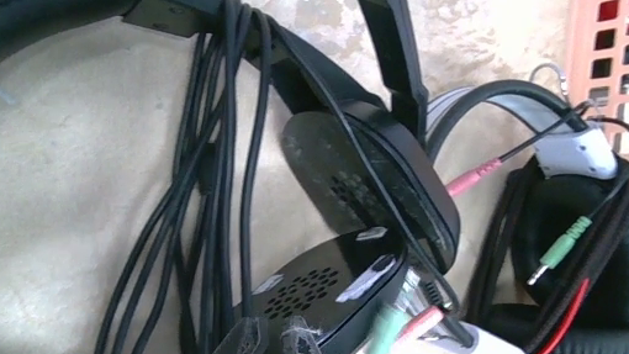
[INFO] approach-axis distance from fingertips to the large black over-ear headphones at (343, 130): 7 cm
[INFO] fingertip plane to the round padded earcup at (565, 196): 15 cm
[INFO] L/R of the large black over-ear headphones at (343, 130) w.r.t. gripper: right
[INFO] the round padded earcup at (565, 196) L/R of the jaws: right
